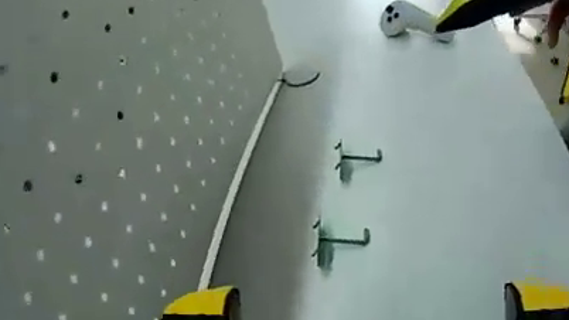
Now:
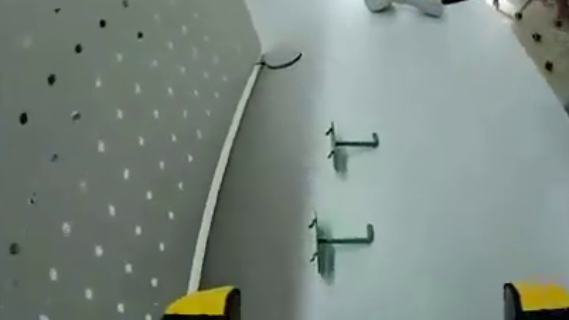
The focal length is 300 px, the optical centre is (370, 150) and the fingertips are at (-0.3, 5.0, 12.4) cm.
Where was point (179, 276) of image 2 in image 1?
[192, 268]
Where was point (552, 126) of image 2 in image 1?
[547, 149]
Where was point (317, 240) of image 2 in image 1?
[318, 238]
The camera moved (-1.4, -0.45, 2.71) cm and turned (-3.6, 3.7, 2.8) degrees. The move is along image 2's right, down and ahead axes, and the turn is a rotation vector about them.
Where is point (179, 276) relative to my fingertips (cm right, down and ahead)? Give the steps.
Same point in image 1: (192, 268)
Lens distortion: too large to triangulate
Depth ≈ 17.4 cm
Right of the camera ≈ -14.1 cm
Down from the camera ≈ 9.3 cm
Offset = (right, down, depth) - fingertips = (-14.1, 9.3, 17.4) - (-0.3, 5.0, 12.4) = (-13.8, 4.3, 5.0) cm
Between the fingers? no
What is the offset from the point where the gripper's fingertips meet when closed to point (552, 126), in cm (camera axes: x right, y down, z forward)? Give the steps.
Same point in image 1: (547, 149)
Lens distortion: too large to triangulate
Depth ≈ 26.0 cm
Right of the camera ≈ 18.3 cm
Down from the camera ≈ -2.4 cm
Offset = (right, down, depth) - fingertips = (18.3, -2.4, 26.0) - (-0.3, 5.0, 12.4) = (18.6, -7.4, 13.6) cm
Between the fingers? no
